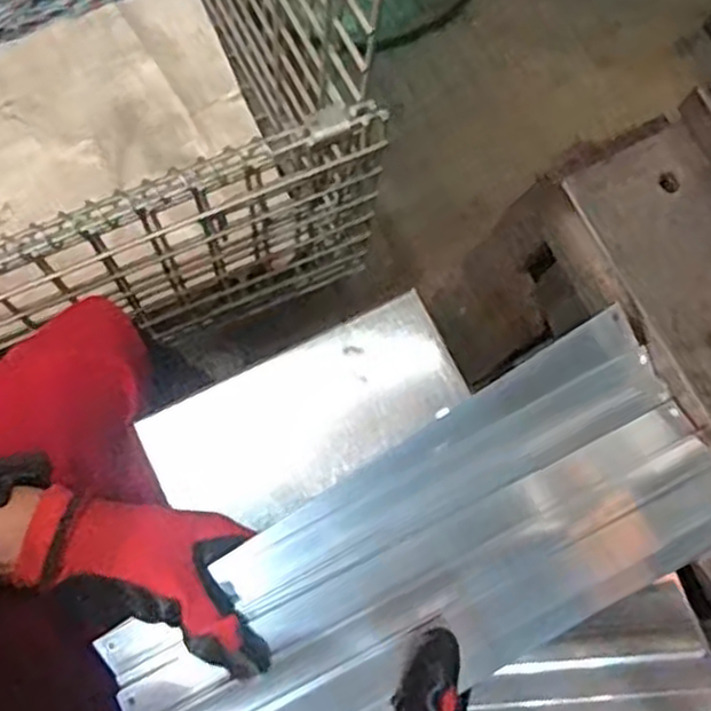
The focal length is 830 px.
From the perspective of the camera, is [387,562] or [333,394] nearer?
[387,562]

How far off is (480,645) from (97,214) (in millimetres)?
449

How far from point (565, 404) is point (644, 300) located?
69 mm

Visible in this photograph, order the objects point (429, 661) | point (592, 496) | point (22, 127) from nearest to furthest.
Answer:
point (429, 661), point (592, 496), point (22, 127)

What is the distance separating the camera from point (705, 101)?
1.509ft

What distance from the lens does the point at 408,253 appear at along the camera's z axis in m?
1.185

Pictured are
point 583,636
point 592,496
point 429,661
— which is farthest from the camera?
point 583,636

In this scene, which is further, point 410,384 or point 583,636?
point 410,384

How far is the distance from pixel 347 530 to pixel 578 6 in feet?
3.447

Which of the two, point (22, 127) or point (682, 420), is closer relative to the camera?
point (682, 420)

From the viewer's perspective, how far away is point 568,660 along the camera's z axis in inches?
21.05

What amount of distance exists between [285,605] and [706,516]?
0.716ft

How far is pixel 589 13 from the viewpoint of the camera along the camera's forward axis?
1.233 metres

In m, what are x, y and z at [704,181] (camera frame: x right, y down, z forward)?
(0.188, -0.094, 0.469)

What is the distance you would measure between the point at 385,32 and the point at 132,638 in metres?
0.982

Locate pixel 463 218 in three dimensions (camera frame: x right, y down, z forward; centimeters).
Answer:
(15.0, -19.5, 119.3)

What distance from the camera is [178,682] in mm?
402

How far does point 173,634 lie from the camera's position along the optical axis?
0.413m

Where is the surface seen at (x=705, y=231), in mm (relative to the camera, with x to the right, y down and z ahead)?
(189, -67, 469)

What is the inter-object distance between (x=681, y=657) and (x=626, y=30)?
971 mm

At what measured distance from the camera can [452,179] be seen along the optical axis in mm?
1190

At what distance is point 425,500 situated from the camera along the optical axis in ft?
1.453

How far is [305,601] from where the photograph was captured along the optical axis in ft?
1.390
